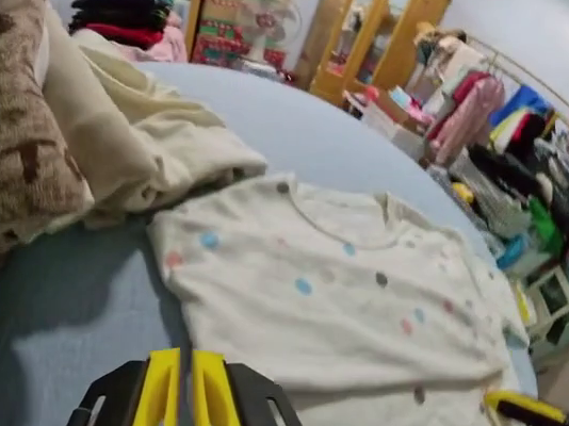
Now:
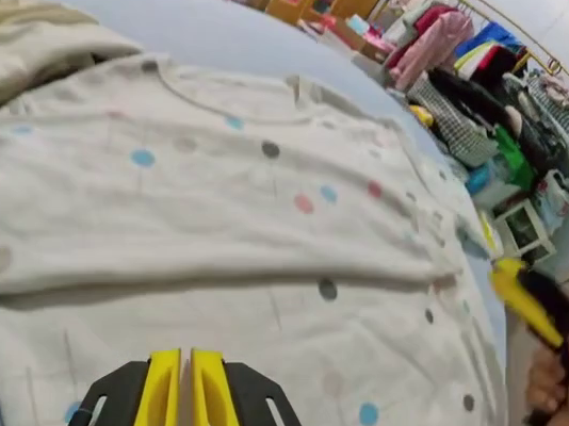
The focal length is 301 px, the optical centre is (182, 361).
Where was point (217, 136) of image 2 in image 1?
[345, 266]
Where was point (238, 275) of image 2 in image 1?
[370, 389]
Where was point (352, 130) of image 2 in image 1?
[426, 245]
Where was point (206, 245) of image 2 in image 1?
[351, 367]
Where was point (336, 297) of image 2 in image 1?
[424, 401]
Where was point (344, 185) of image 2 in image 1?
[428, 305]
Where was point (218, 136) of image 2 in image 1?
[346, 266]
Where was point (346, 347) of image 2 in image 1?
out of view
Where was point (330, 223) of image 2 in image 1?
[421, 341]
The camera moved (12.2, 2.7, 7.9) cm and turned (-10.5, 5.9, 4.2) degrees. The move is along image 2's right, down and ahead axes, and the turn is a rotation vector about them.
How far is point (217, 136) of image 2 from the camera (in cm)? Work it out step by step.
In image 1: (345, 266)
Lens distortion: too large to triangulate
Depth ≈ 23.7 cm
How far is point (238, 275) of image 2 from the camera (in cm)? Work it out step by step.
In image 1: (370, 389)
Lens distortion: too large to triangulate
Depth ≈ 21.4 cm
